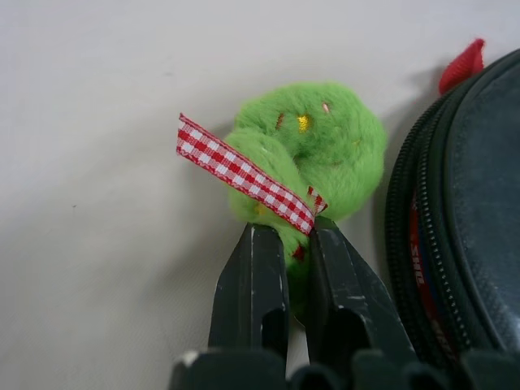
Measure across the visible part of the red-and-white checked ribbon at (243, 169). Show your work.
True size ≈ 4.2 cm
Endpoints: (179, 128), (314, 214)
Apparent size = √((314 − 179)² + (214 − 128)²) = 160 px
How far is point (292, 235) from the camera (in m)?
0.081
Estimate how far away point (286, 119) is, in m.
0.098
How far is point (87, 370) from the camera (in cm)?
9.0
